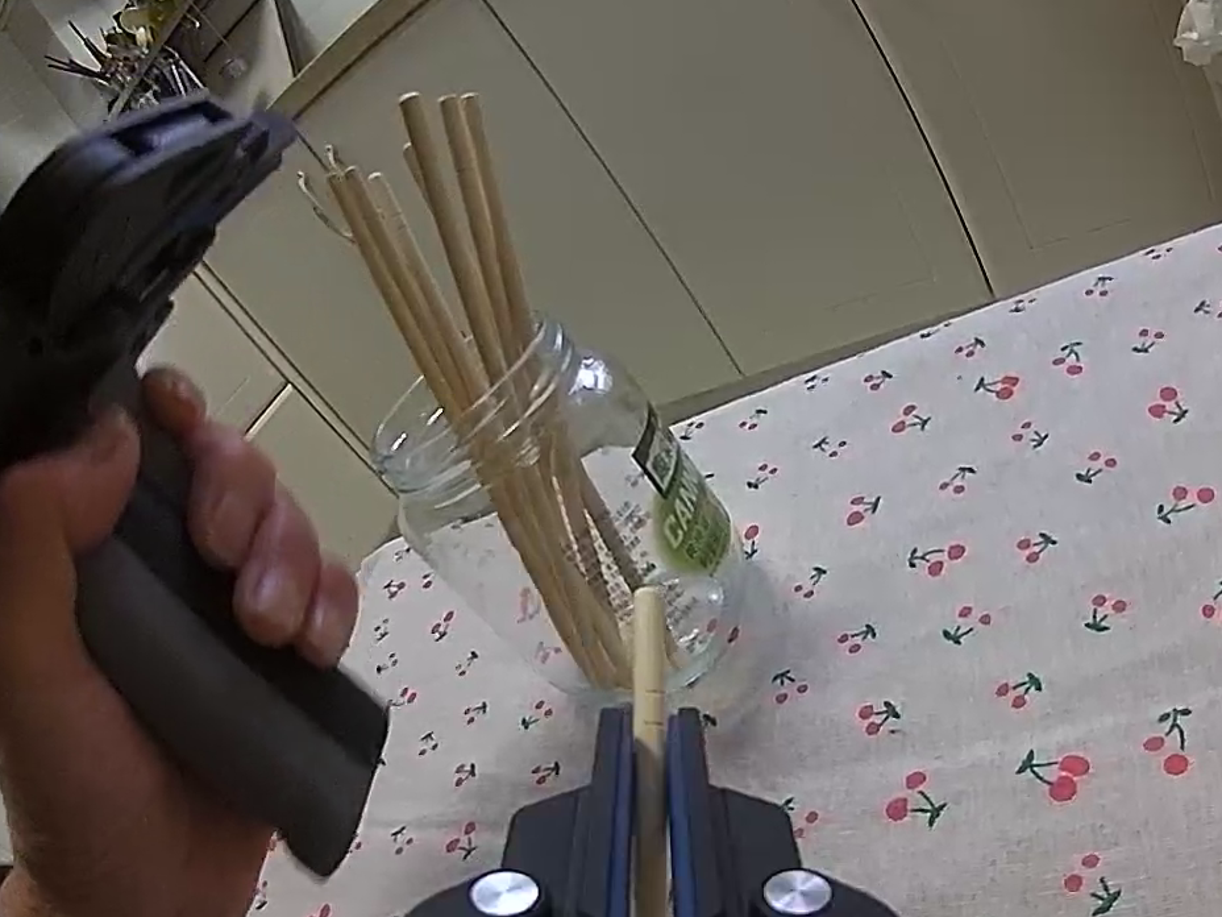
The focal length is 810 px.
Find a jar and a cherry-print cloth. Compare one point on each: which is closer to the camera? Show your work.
Jar: at (648, 521), depth ≈ 22.6 cm
Cherry-print cloth: at (1168, 629), depth ≈ 17.4 cm
Comparison: 17.4 < 22.6
Closer: cherry-print cloth
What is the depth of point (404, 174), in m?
1.01
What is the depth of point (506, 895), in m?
0.08
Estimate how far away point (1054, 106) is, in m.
0.71
